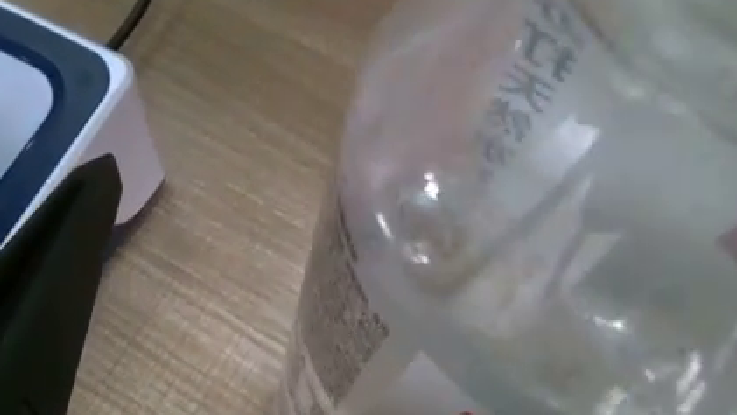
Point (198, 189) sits 8.1 in from the camera.
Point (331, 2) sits 10.1 in from the camera.
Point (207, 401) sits 7.0 in from the camera.
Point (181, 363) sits 7.1 in from the camera.
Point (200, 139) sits 8.5 in from the camera.
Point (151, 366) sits 7.1 in from the camera.
